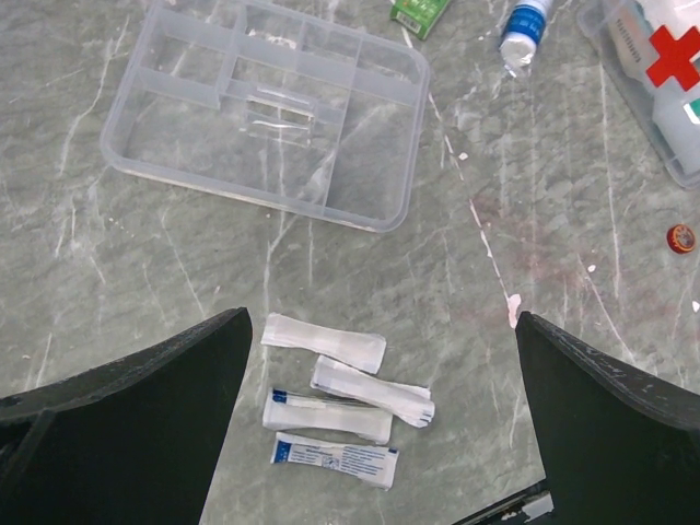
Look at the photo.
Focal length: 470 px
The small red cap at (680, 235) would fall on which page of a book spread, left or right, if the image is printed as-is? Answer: Right
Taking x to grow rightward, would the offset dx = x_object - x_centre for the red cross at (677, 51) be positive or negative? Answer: Positive
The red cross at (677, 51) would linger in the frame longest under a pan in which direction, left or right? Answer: Right
